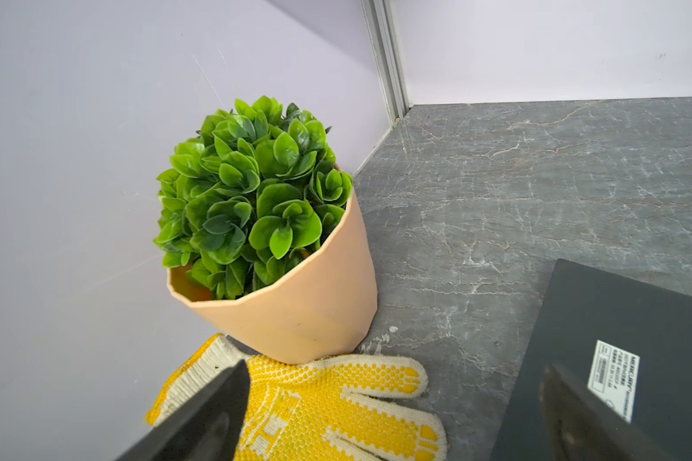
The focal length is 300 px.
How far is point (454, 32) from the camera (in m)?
0.485
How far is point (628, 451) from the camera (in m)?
0.062
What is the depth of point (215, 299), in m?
0.201
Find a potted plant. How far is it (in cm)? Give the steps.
Pixel: (263, 239)
Edge pixels: (230, 111), (290, 363)
Apparent size = sqrt((290 - 230)^2 + (363 - 111)^2) = 259 px
True size ≈ 17.5 cm
Depth = focal length * true size / apparent size = 300 * 17.5 / 259 = 20.3 cm
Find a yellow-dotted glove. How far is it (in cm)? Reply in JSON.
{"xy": [319, 433], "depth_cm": 21.4}
